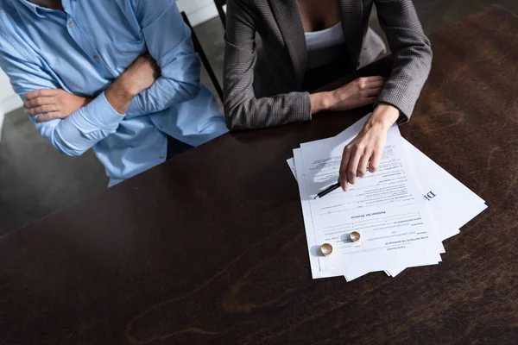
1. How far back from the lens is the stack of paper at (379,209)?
I'd estimate 41.4 inches.
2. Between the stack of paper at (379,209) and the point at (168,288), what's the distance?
Roughly 17.6 inches.
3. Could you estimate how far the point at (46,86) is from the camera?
It's roughly 55.2 inches from the lens.
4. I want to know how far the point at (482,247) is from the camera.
Roughly 37.7 inches from the viewpoint.
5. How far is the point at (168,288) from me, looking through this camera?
I'd estimate 41.1 inches.
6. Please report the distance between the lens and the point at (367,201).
Maybe 42.0 inches.
